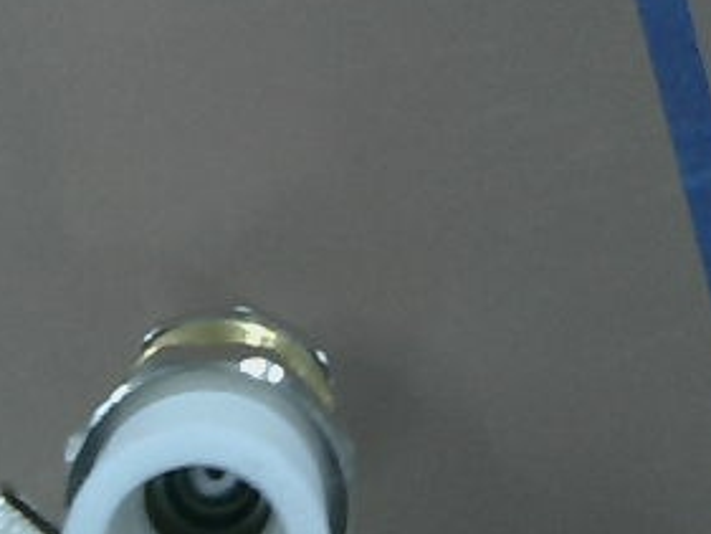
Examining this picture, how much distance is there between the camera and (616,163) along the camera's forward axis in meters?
0.245

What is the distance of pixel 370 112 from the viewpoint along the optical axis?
24.2 cm

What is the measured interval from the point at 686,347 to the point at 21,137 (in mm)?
144

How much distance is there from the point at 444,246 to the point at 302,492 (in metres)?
0.106

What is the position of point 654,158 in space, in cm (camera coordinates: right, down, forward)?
(6.1, -2.3, 24.5)

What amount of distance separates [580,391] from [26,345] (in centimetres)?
11.5

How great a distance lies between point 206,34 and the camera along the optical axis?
0.782 ft

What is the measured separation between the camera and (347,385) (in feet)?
0.808

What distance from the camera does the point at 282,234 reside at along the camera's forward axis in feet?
0.797

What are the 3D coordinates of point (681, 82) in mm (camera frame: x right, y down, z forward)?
(67, -38, 244)

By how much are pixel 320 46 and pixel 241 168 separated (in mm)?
30

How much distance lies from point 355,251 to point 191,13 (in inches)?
2.36

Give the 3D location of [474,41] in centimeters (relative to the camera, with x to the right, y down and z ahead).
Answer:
(2.5, -4.6, 24.1)

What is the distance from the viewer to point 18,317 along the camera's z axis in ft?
0.793

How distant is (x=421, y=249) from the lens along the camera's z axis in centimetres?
24.5

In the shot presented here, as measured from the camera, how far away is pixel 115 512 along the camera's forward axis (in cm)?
15.1

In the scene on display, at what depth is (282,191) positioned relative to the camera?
242 millimetres

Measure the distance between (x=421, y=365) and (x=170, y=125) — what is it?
0.235 feet
